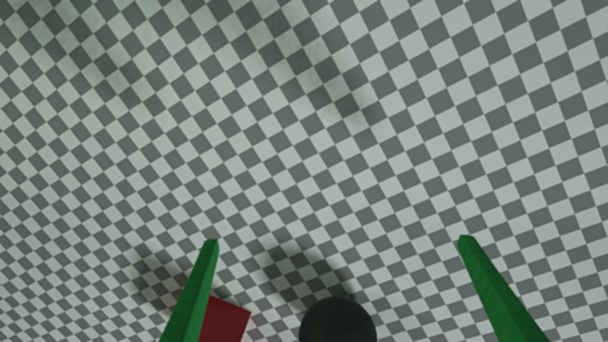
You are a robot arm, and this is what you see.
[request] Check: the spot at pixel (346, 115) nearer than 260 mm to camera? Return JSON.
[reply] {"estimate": true}
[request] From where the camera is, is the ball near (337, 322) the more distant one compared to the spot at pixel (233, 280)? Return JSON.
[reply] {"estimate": false}
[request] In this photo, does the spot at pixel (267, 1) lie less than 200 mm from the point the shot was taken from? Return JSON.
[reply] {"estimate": true}
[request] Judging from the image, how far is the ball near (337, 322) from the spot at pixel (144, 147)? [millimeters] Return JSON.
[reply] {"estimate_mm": 126}
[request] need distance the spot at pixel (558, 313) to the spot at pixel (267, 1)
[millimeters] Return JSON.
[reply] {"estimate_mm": 204}
